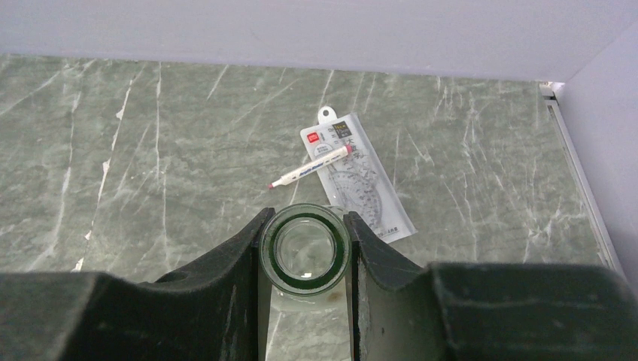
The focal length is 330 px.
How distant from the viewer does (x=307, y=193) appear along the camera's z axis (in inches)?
15.43

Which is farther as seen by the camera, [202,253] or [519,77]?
[519,77]

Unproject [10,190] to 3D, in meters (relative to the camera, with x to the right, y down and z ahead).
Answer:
(-0.348, 0.013, 0.358)

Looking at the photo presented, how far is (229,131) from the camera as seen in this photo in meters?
0.417

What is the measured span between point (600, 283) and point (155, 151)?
0.433m

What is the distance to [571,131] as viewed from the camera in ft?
1.674

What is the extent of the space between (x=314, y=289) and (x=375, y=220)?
28.0 cm

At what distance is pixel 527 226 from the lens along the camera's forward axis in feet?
1.328

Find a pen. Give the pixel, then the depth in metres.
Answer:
(308, 167), 0.395 metres

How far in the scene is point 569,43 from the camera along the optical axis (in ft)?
1.480

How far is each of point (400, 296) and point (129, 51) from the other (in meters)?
0.519

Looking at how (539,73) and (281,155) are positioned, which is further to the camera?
(539,73)

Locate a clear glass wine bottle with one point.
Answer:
(304, 250)

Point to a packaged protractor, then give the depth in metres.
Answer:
[361, 192], 0.396 metres

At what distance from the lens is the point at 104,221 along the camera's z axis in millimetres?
355

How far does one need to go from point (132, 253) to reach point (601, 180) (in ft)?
2.010

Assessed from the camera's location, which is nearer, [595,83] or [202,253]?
[202,253]

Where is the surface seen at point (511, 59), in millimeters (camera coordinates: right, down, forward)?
(273, -175, 473)

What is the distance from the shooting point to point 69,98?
0.413 metres

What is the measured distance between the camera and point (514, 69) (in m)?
0.492
